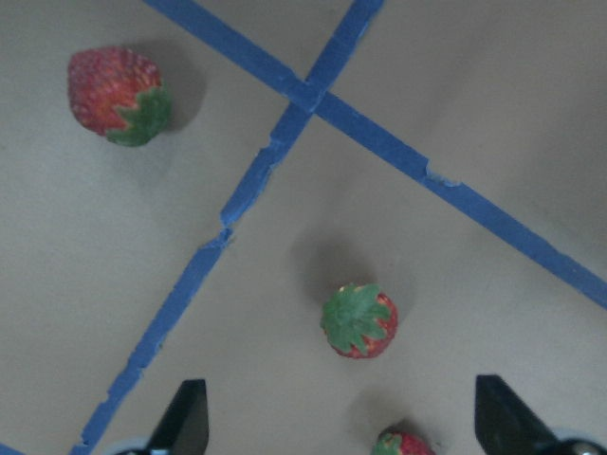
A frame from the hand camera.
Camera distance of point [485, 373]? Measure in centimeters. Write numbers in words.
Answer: twenty-one centimetres
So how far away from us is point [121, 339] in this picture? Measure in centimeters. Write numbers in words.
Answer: twenty centimetres
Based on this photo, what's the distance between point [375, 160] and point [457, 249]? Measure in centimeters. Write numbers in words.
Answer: five centimetres
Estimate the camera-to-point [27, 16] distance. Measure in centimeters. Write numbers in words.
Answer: sixteen centimetres
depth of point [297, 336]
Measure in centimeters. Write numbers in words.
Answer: twenty centimetres
